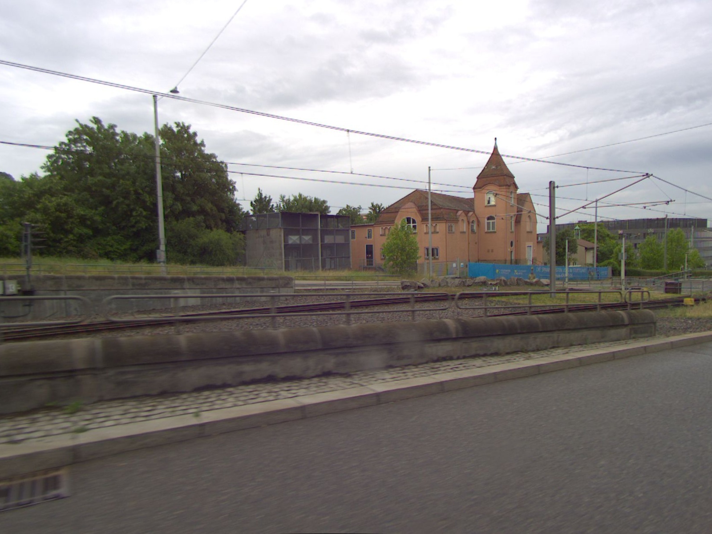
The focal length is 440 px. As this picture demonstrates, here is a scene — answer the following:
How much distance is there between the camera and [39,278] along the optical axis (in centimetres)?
1688

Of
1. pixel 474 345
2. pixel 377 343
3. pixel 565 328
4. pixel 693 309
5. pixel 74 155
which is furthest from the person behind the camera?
pixel 74 155

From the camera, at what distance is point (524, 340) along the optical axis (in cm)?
769

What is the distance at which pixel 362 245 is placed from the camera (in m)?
66.0

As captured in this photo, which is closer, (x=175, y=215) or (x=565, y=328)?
(x=565, y=328)

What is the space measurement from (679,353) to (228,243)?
38.1 m

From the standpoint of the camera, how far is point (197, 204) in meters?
43.0

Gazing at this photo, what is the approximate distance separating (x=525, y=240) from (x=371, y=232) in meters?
25.8

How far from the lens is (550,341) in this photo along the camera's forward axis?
814 centimetres

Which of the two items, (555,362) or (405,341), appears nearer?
(405,341)

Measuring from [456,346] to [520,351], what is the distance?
139 cm

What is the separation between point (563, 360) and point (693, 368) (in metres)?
1.95

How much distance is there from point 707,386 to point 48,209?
4346cm

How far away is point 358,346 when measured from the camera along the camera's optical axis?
5.79m

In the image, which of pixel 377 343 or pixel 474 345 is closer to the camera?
pixel 377 343

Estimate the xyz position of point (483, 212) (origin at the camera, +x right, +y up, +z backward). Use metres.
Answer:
(19.07, 7.88, -67.07)

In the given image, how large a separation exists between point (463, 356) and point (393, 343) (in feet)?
4.20

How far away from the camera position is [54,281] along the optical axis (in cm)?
1721

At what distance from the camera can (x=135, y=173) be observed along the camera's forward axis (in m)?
40.1

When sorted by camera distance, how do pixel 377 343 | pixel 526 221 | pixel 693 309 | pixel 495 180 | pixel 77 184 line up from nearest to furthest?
1. pixel 377 343
2. pixel 693 309
3. pixel 77 184
4. pixel 495 180
5. pixel 526 221

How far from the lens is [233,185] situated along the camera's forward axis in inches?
1936

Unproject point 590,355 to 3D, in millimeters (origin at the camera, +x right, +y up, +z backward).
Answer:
(3975, -1446, -7639)

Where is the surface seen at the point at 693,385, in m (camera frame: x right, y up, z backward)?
(4.53, -1.53, -6.12)
